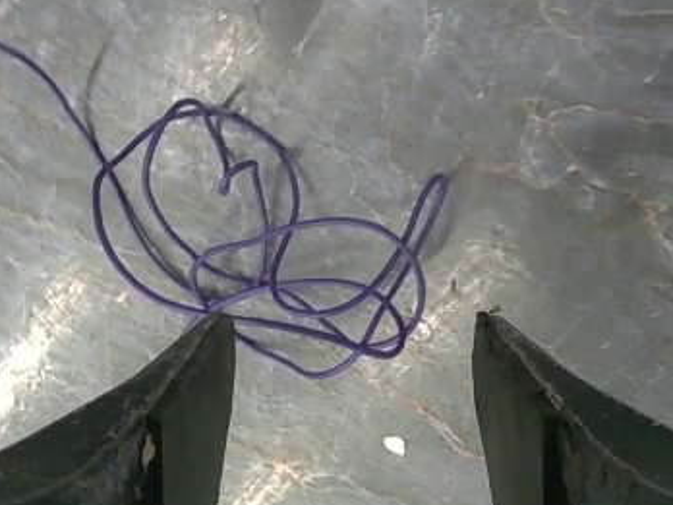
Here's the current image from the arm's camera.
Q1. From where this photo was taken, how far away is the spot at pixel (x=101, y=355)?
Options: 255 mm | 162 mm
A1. 255 mm

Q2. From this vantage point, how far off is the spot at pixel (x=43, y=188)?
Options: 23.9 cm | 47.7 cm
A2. 23.9 cm

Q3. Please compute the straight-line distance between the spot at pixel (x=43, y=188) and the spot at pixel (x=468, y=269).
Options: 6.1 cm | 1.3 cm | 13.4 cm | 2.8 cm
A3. 13.4 cm

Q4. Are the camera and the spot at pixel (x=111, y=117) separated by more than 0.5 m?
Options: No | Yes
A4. No

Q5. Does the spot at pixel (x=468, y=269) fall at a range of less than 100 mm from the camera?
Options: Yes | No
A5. No

